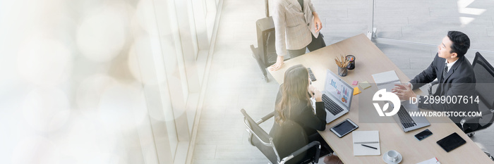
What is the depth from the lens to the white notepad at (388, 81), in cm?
416.4
